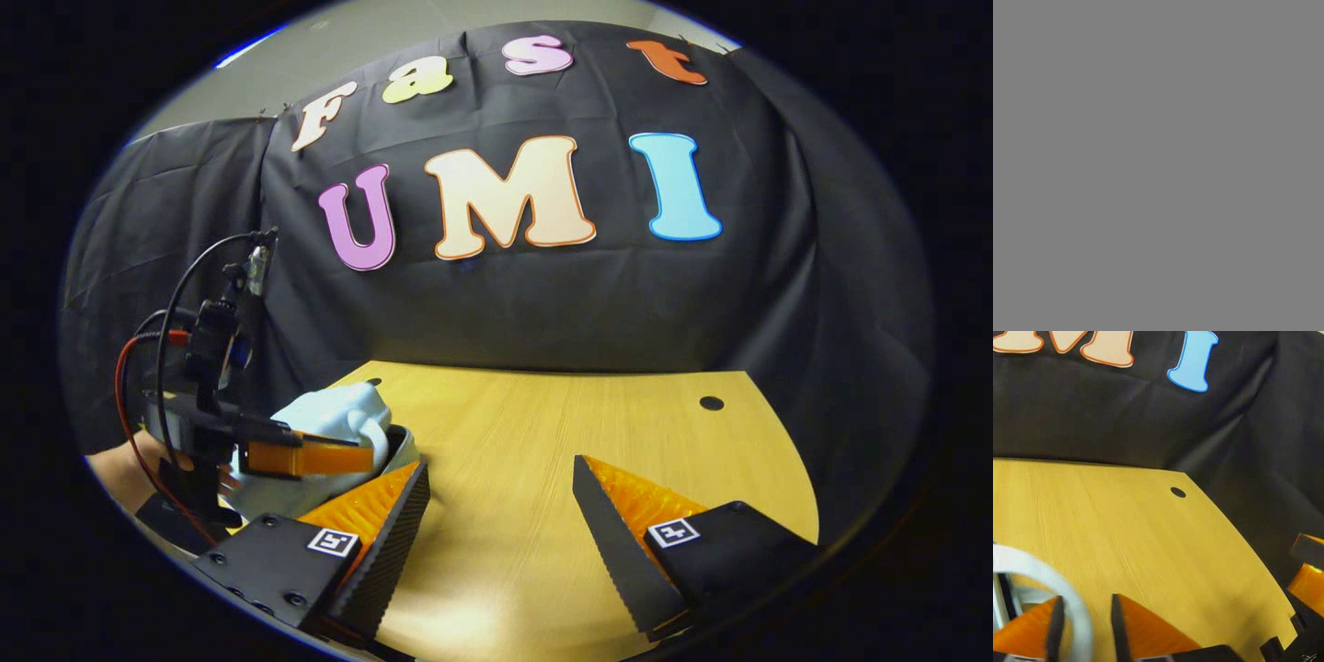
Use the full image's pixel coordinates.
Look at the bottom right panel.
est. distance the surface at <1218, 476> to the wooden table at <1133, 534>: 644mm
est. distance the surface at <1205, 449> to the surface at <1157, 581>: 607mm
est. distance the surface at <1034, 443> to the surface at <1188, 483>: 528mm
est. distance the surface at <1257, 453> to the surface at <1233, 561>: 548mm
the surface at <1188, 483> depth beyond the surface at <1233, 561>: 272mm
the wooden table at <1133, 534> range from camera: 444mm
the surface at <1205, 449> depth value: 821mm
the surface at <1257, 453> distance from lens: 854mm
